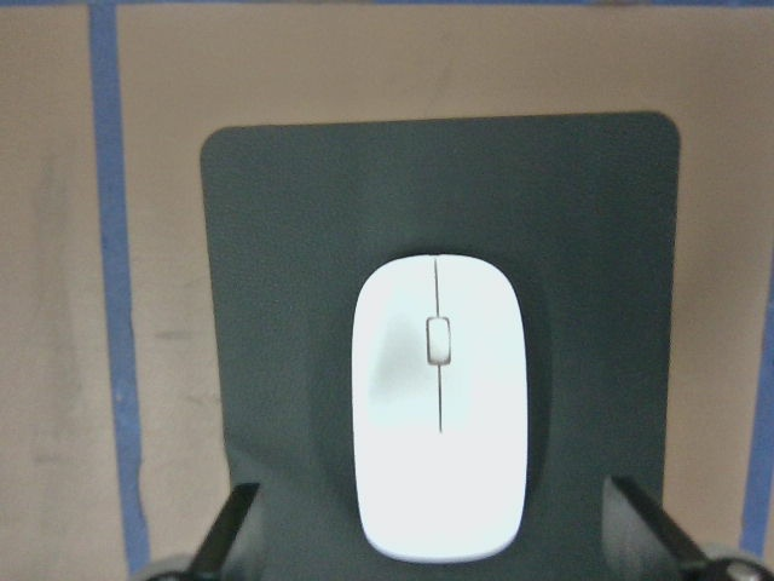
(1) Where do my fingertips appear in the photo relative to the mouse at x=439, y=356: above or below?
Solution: Below.
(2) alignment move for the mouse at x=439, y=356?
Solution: 0.4 centimetres right, 3.5 centimetres up.
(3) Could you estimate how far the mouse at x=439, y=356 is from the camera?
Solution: 18.2 centimetres.
